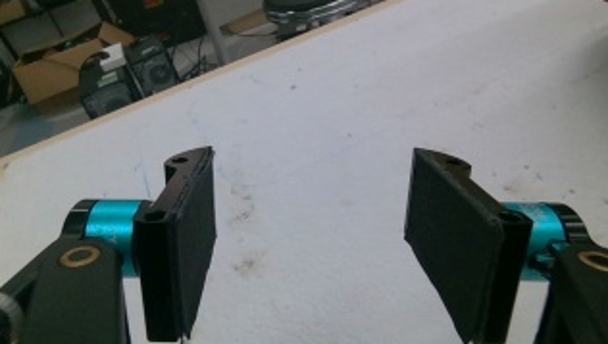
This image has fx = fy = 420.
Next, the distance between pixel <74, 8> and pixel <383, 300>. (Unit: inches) 119.7
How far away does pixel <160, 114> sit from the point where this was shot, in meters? 0.407
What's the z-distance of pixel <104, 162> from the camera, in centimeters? 35.7
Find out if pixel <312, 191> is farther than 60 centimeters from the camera no
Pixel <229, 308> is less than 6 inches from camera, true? no
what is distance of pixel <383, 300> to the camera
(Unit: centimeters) 19.2
